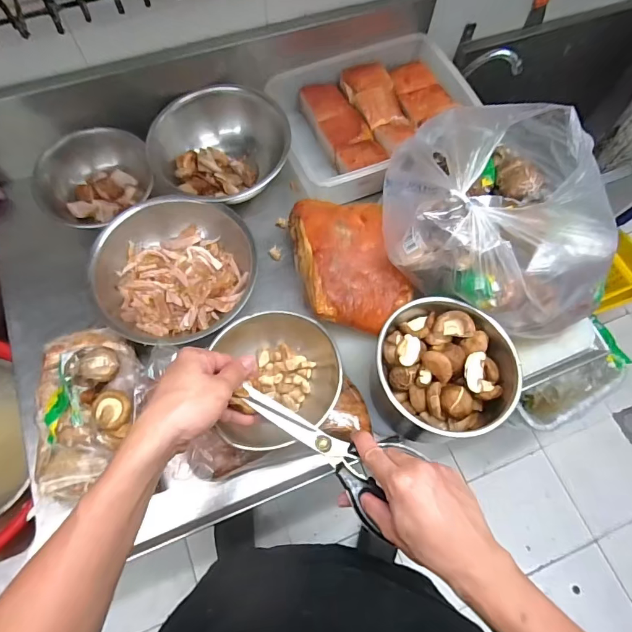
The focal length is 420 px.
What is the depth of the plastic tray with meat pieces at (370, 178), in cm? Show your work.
Edges: (287, 157), (475, 94)
Physical size ≈ 36.7 cm
Size in pixels = √((475 − 287)² + (157 − 94)²) = 198 px
Depth = focal length × physical size ÷ size in pixels = 420 × 36.7 ÷ 198 = 77.8 cm
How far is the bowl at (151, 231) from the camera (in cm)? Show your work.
Edges: (86, 273), (256, 272)
Physical size ≈ 26.8 cm
Size in pixels = √((256 − 86)² + (273 − 272)²) = 170 px
Depth = focal length × physical size ÷ size in pixels = 420 × 26.8 ÷ 170 = 66.2 cm
